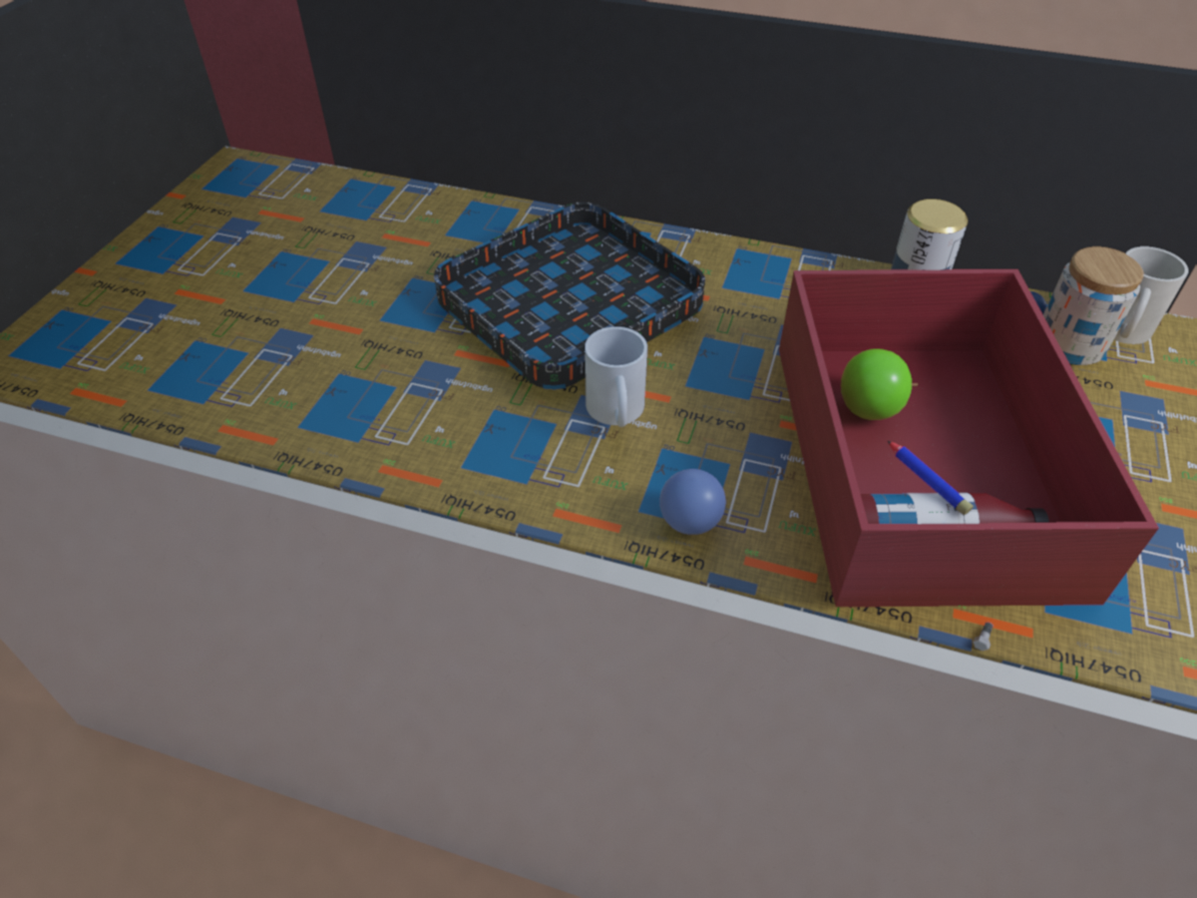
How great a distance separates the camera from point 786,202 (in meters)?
1.590

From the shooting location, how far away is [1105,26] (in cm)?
338.3

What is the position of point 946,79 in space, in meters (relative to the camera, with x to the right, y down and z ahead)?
(0.523, -0.556, 1.367)

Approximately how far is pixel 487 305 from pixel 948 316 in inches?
22.69

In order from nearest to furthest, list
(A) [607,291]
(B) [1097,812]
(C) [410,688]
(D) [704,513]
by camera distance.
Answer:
(B) [1097,812] < (D) [704,513] < (C) [410,688] < (A) [607,291]

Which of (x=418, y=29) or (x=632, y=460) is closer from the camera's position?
(x=632, y=460)

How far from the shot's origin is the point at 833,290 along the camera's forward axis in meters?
1.065

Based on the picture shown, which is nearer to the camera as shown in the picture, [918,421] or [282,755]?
[918,421]

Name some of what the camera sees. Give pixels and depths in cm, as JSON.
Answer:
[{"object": "tray", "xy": [567, 289], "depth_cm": 121.8}, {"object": "marker", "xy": [932, 479], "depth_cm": 89.0}]

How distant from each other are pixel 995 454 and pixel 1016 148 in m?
0.646

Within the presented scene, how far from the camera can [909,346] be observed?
1.128 metres

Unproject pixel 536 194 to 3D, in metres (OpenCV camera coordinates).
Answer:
(-0.119, -0.488, 1.740)

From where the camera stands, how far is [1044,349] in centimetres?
97.7

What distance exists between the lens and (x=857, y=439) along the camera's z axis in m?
1.029

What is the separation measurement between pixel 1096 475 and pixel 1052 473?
0.084 m

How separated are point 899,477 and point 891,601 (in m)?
0.170

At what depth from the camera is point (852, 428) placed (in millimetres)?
1041

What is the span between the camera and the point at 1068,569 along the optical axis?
2.746ft
